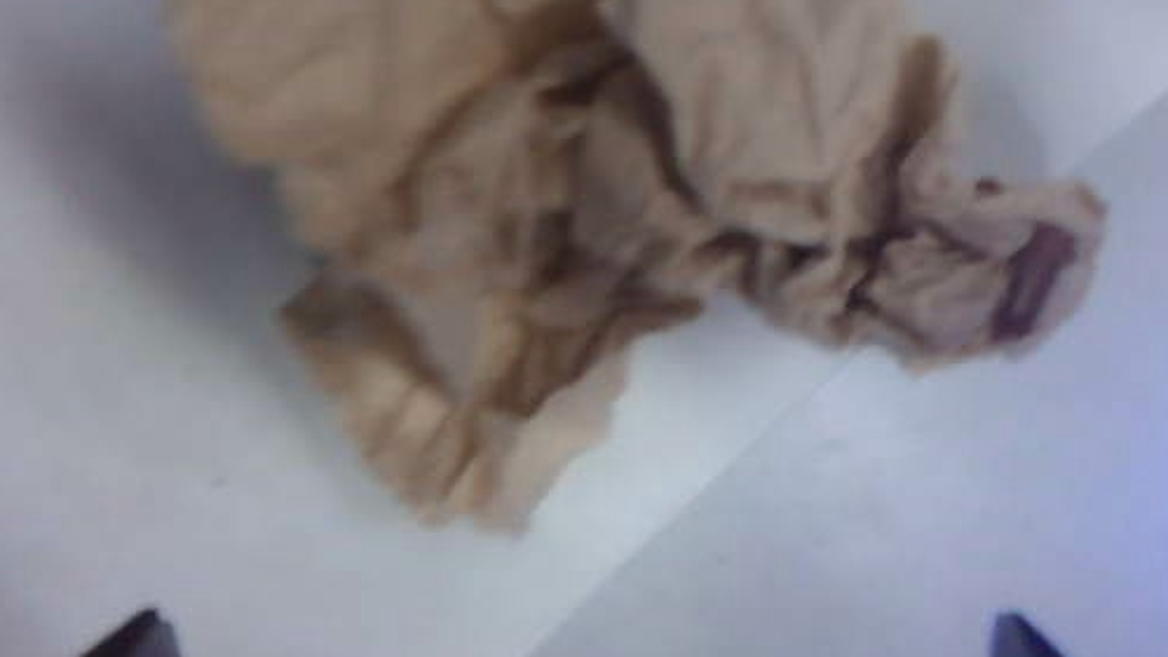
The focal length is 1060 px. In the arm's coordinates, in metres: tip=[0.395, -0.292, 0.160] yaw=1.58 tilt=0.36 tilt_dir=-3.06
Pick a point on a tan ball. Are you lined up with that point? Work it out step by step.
Tan ball: at (615, 172)
Spot straight below the gripper: (633, 382)
Error right in the picture ~ -0.001 m
Error up in the picture ~ 0.035 m
Picture right, in the arm's axes = (cos(yaw), sin(yaw)) = (cos(1.58), sin(1.58)) = (-0.009, 1.000)
Picture up, in the arm's axes = (-sin(yaw), cos(yaw)) = (-1.000, -0.009)
Move = error right * picture right + error up * picture up = -0.001 * (-0.009, 1.000) + 0.035 * (-1.000, -0.009) = (-0.035, -0.001) m
Target = tip + move = (0.395, -0.292) + (-0.035, -0.001) = (0.360, -0.293) m
Length of the move = sqrt((-0.035)**2 + (-0.001)**2) = 0.035 m
Lined up (within 0.02 m)? 0.035 >= 0.02, so no
